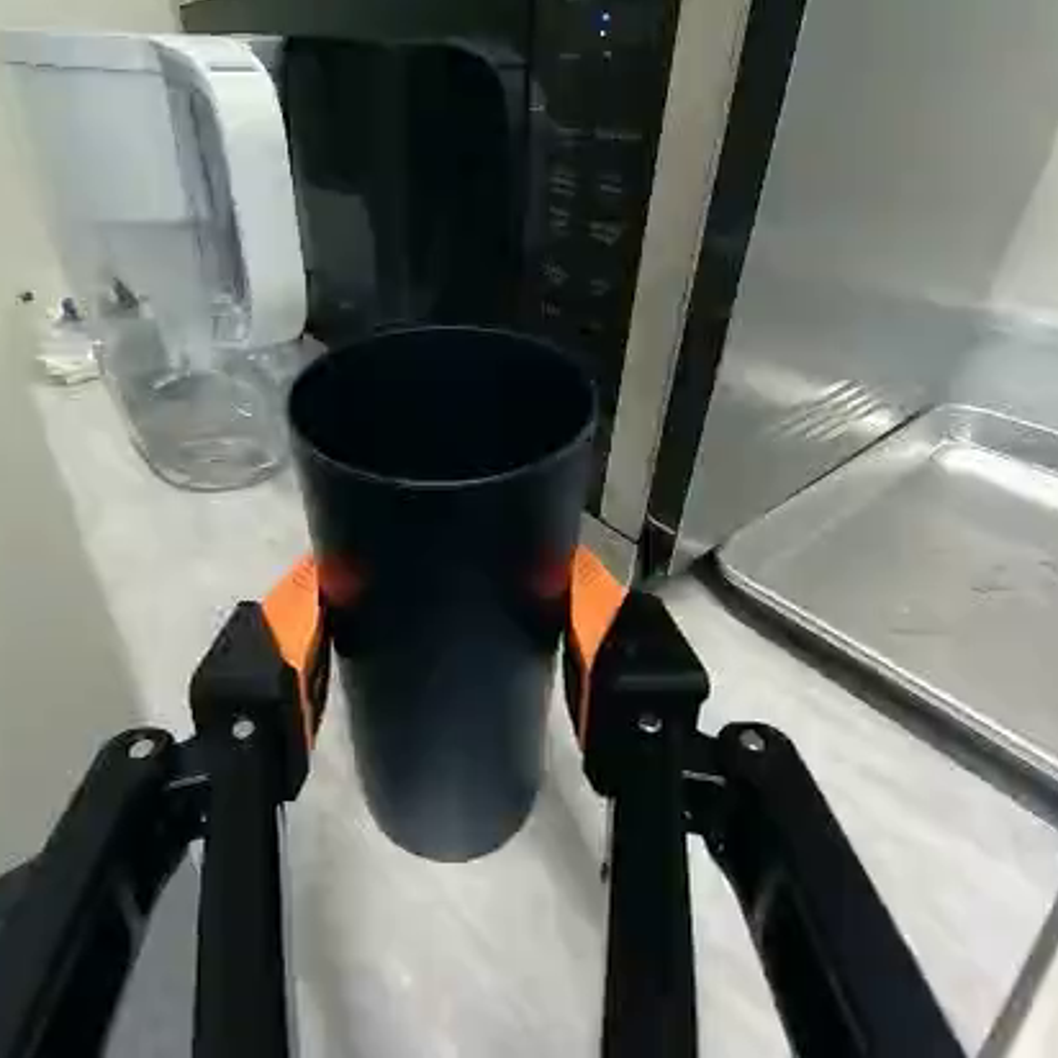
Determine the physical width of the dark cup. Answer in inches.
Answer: around 2.3 in
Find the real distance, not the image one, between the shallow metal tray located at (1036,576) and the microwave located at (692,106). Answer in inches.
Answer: around 13.2 in
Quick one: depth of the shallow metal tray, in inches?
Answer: around 13.0 in
